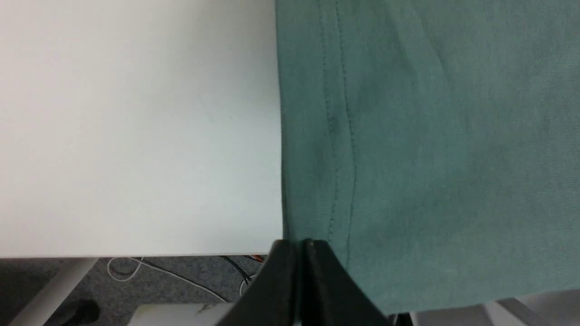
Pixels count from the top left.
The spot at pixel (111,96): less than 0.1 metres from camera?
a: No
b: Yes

a

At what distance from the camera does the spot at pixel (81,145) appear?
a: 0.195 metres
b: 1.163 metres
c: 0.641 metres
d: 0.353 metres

a

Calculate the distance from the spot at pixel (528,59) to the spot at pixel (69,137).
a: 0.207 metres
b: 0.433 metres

a

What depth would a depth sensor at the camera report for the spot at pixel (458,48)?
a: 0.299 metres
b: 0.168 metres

b

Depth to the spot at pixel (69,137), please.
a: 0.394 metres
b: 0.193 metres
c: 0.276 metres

b

